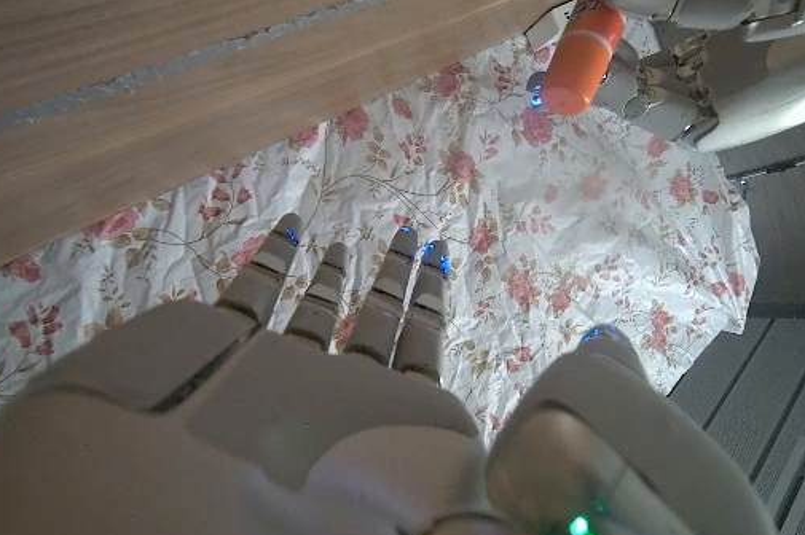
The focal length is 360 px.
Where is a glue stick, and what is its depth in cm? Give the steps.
Location: (589, 42)
Edge pixels: (561, 35), (611, 57)
Size in the image = √((611 − 561)² + (57 − 35)²) = 55 px
Physical size ≈ 2.6 cm
Distance = focal length × physical size / size in the image = 360 × 2.6 / 55 = 17.0 cm
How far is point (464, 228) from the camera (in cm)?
65.2
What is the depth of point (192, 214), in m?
0.51
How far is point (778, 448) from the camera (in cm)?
124.5
